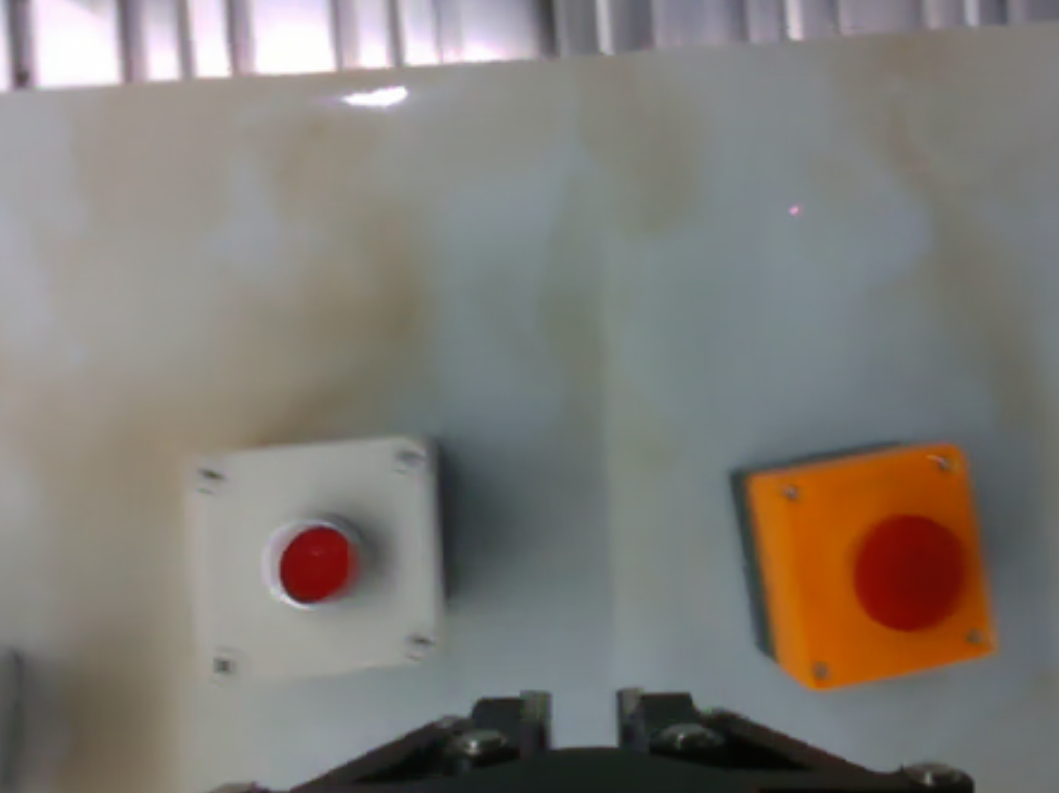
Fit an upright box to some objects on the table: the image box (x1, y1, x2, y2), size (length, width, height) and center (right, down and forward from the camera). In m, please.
orange push button box: [733, 443, 997, 690]; [0.082, 0.070, 0.072]; [0.123, 0.062, 0.404] m

